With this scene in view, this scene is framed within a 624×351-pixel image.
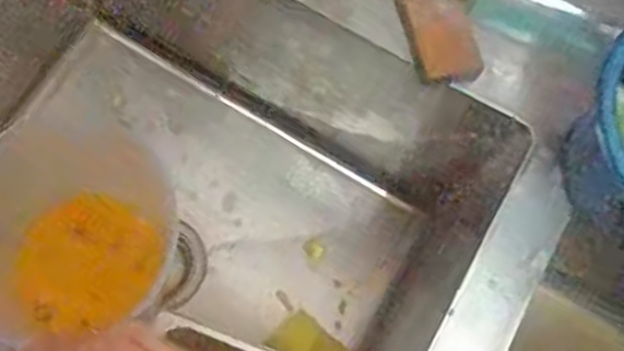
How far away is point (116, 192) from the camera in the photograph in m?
0.910

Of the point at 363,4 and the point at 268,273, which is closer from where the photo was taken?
the point at 363,4

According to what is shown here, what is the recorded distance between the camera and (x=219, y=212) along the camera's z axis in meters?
0.896

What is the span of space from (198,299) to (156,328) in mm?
117

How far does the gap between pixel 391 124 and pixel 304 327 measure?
0.244 m

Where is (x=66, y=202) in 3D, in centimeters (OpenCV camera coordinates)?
(-29.1, 3.3, 88.8)

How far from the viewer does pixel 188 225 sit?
2.896 ft

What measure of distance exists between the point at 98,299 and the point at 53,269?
0.206ft

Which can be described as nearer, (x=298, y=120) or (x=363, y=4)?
(x=363, y=4)

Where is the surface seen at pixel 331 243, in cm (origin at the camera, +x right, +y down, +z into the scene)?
(2.0, 7.7, 91.6)

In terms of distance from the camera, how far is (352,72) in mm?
851

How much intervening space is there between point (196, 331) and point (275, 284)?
0.141m

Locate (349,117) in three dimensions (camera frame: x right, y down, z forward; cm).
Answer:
(4.0, -6.6, 88.3)

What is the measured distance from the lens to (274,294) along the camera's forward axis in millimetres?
904

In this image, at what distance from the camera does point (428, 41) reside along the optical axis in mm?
649

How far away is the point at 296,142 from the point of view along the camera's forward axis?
913 mm

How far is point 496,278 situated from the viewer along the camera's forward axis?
0.636 m

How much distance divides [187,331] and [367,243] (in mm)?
242

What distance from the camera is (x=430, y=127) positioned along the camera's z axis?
2.861 feet

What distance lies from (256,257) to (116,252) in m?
0.163
